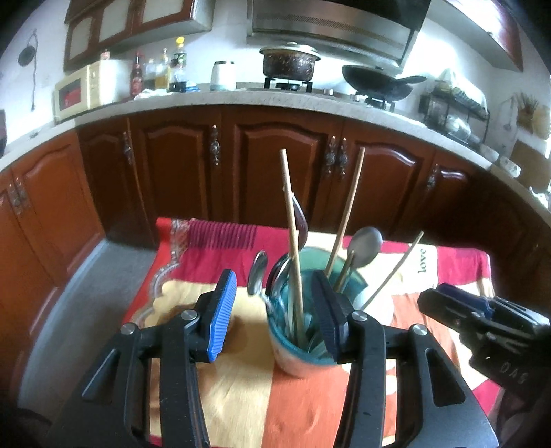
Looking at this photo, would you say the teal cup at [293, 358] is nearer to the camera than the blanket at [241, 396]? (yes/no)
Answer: yes
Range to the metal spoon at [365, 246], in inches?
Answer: 8.9 inches
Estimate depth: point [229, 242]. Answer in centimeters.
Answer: 38.5 centimeters
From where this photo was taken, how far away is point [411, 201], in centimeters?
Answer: 74.2 centimeters
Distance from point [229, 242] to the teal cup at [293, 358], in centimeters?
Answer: 25.5 centimeters
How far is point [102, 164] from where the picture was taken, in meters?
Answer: 0.729 meters
